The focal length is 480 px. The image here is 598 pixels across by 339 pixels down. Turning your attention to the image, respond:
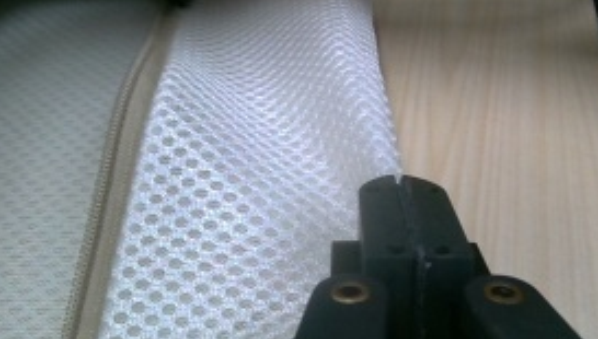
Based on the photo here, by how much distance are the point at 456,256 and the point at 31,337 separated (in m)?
0.115

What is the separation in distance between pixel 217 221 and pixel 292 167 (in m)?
0.035

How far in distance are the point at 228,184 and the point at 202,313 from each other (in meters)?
0.045

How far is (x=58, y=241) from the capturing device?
145mm

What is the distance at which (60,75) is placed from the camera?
189 mm

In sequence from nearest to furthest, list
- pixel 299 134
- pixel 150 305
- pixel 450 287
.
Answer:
pixel 450 287 < pixel 150 305 < pixel 299 134

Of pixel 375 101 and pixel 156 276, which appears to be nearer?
pixel 156 276

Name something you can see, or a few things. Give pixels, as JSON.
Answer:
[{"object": "mesh", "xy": [261, 143]}]

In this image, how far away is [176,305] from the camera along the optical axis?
11.6 cm

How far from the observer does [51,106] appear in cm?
18.1

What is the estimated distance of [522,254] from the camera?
14.5cm

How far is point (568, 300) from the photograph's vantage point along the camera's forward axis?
0.135 metres

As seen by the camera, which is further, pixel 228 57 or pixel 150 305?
pixel 228 57

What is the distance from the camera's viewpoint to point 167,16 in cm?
20.9

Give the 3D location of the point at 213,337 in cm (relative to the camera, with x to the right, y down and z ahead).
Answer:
(-1.9, 3.9, 11.0)

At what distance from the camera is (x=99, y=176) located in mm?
155

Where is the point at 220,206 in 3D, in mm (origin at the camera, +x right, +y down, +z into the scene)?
(-22, 11, 141)

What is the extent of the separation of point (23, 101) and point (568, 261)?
19.6 cm
